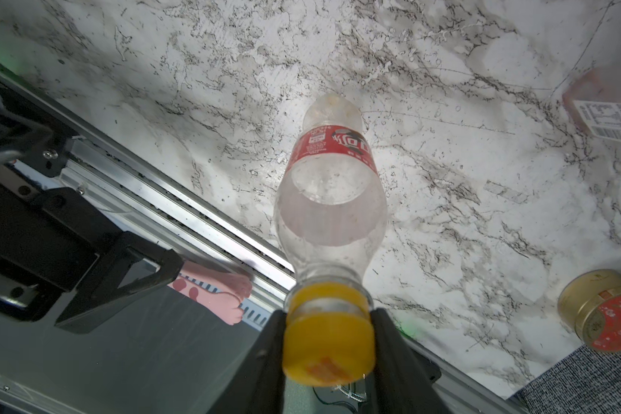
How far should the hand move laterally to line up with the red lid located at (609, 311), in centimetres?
right 34.9

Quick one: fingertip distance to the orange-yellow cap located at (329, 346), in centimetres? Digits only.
2.7

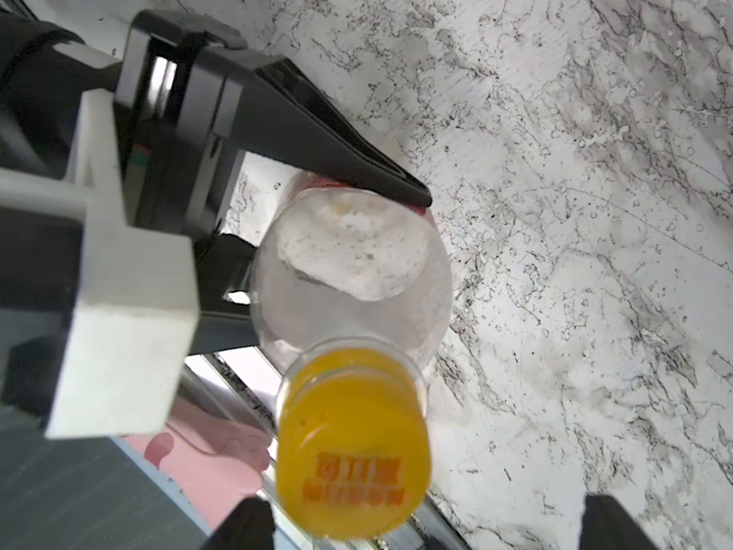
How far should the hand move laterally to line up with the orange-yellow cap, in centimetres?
left 1.7

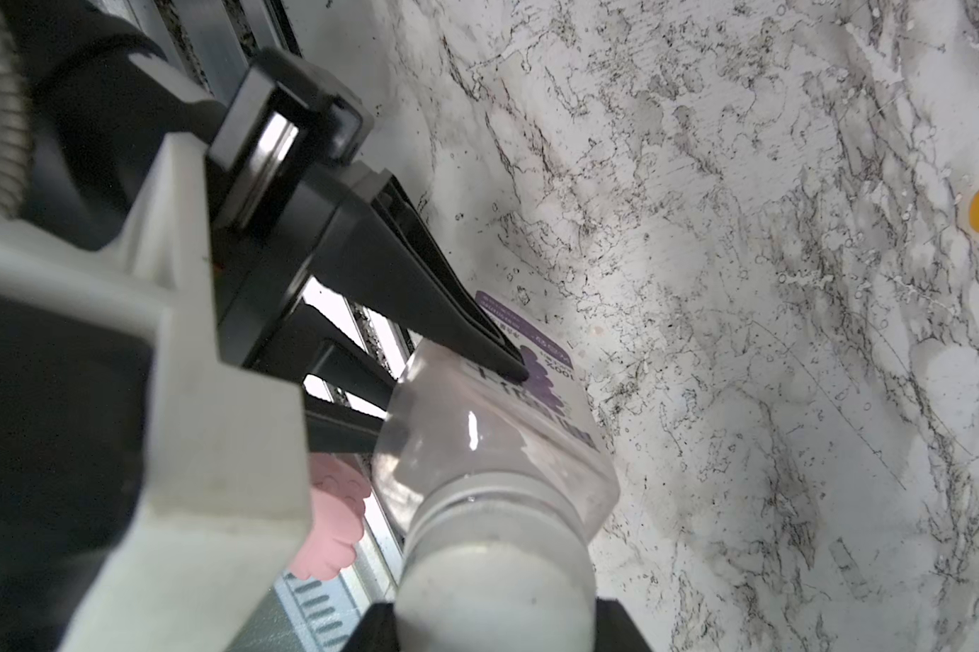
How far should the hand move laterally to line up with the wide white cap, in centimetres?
left 0.2

